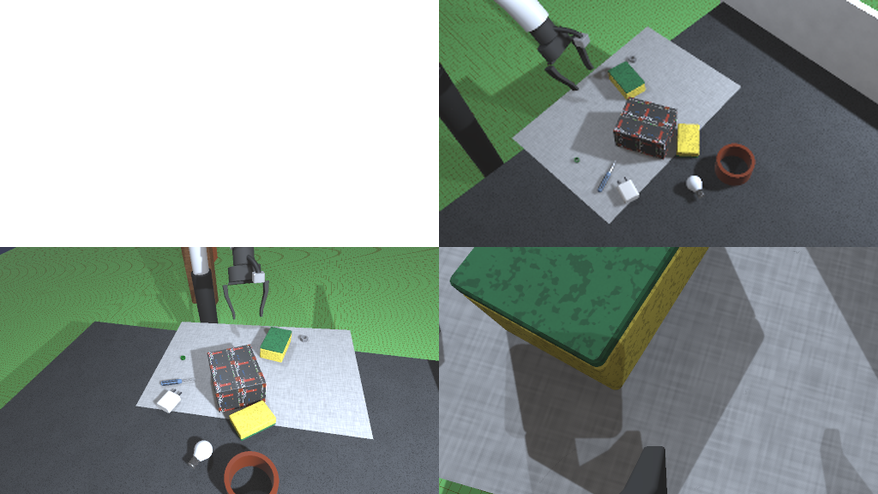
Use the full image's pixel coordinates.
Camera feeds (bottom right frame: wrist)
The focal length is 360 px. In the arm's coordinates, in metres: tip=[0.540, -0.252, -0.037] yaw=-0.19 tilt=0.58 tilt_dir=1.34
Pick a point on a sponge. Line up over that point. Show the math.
Sponge: at (593, 262)
Going straight down, the gripper lands at: (760, 479)
Offset right in the picture ≈ -0.065 m
Offset up in the picture ≈ 0.076 m
Picture right, in the arm's axes = (cos(yaw), sin(yaw)) = (cos(-0.19), sin(-0.19)) = (0.982, -0.189)
Picture up, in the arm's axes = (-sin(yaw), cos(yaw)) = (0.189, 0.982)
Move = offset right · picture right + offset up · picture up = -0.065 · (0.982, -0.189) + 0.076 · (0.189, 0.982) = (-0.049, 0.087) m
New position = tip + move = (0.540, -0.252) + (-0.049, 0.087) = (0.491, -0.165) m
Distance to move = √((-0.049)² + 0.087²) = 0.100 m
Lined up to begin with (within 0.02 m)? 0.100 ≥ 0.02, so no
